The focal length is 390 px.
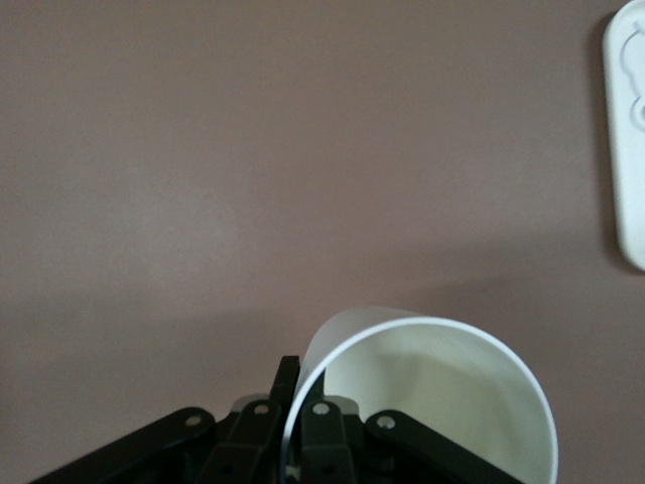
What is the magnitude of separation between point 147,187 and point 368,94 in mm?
202

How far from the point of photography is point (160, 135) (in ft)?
1.08

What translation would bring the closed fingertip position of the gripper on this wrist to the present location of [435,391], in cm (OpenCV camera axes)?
(6.4, 0.8, 2.4)

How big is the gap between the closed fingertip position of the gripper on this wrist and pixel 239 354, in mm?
181

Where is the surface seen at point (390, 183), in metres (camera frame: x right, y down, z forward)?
(0.054, -0.053, 0.327)

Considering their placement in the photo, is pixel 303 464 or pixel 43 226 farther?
pixel 43 226

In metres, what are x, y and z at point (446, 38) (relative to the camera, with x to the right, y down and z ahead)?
(0.101, -0.173, 0.324)

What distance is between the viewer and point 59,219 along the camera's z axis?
33.2 cm

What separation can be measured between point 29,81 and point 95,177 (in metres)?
0.10

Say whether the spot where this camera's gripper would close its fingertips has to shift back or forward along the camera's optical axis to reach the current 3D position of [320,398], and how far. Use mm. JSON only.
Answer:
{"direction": "back", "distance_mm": 37}

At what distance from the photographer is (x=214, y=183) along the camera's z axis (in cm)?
32.9

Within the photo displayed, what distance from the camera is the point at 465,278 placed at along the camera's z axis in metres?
0.33

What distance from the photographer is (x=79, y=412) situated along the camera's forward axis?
13.18 inches

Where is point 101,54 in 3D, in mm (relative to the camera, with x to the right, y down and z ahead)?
(-190, -162, 329)

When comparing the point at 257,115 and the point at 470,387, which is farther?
the point at 257,115

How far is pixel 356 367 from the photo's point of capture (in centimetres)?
20.7

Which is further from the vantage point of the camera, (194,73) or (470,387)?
(194,73)

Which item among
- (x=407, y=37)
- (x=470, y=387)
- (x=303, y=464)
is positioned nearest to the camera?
(x=303, y=464)

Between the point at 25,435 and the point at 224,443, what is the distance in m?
0.35

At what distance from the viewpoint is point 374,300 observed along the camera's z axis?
1.078ft

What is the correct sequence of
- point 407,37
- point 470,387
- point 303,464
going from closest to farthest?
point 303,464 → point 470,387 → point 407,37

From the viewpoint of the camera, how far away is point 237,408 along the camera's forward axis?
124 millimetres

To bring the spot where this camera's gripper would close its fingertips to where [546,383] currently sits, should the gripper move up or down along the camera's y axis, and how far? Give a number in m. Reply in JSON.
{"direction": "down", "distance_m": 0.054}

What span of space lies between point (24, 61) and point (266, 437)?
38.8 cm

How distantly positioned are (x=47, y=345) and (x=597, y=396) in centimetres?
47.1

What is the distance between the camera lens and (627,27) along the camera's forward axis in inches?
12.53

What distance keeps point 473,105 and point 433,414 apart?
0.25m
